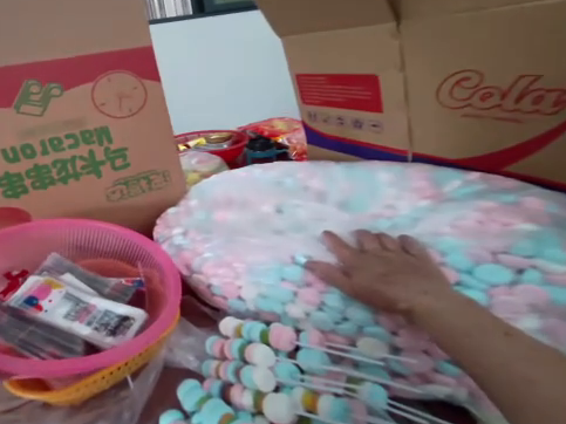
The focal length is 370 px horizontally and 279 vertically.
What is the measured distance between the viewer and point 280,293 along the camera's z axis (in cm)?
48.9

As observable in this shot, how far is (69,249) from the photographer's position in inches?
21.34

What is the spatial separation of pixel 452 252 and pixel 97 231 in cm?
44.0

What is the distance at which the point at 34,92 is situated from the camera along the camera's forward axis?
443 mm

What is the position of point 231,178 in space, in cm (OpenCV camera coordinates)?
(-9.3, -8.5, 75.1)

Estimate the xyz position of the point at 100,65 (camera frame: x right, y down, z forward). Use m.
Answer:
(-0.265, -0.301, 0.499)

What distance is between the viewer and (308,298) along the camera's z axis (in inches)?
19.10

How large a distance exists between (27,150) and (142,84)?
0.24m

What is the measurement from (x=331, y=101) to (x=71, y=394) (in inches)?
30.93

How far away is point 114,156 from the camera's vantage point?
592mm

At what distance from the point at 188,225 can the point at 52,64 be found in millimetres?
396

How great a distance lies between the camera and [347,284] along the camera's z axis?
475 millimetres

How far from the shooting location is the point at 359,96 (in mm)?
775

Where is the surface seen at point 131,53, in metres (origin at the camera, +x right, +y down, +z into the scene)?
(-0.223, -0.337, 0.526)

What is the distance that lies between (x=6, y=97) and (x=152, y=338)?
456mm

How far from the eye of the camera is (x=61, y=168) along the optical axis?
529 millimetres

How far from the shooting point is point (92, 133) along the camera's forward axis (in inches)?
21.35
